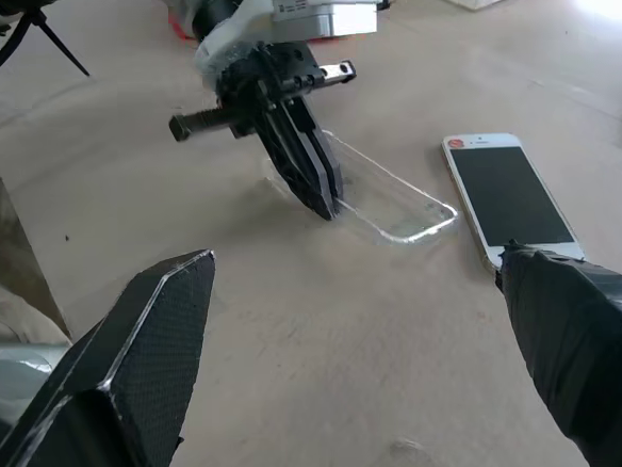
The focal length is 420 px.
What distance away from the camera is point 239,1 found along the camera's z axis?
0.757 feet

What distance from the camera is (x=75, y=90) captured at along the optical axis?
1.181 feet

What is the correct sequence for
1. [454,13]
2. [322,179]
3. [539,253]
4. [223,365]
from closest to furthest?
[539,253], [223,365], [322,179], [454,13]

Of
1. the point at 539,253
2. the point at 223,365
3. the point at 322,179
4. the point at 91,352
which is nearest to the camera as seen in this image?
the point at 91,352

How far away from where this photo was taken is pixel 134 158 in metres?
0.300

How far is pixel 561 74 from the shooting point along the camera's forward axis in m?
0.349

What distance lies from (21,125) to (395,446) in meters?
0.355

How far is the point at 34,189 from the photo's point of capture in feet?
0.933

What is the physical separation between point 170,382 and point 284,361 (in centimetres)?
12.8

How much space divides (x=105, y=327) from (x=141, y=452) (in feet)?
0.064

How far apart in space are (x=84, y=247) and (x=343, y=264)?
0.502ft

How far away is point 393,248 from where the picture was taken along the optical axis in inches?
9.38

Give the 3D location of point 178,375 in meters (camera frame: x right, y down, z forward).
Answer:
(-0.024, 0.026, 0.077)

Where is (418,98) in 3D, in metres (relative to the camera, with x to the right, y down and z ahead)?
(0.087, -0.110, 0.338)

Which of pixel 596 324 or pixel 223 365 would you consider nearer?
pixel 596 324

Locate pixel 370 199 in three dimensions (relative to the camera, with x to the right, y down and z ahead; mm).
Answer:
(37, -21, 266)

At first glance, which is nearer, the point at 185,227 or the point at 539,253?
the point at 539,253

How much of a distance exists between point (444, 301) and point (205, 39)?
19.1 cm

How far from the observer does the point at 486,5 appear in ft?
1.450

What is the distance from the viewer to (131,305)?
6.9 cm

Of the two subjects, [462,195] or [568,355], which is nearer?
[568,355]

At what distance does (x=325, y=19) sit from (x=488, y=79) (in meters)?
0.225

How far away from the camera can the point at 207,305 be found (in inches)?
3.85
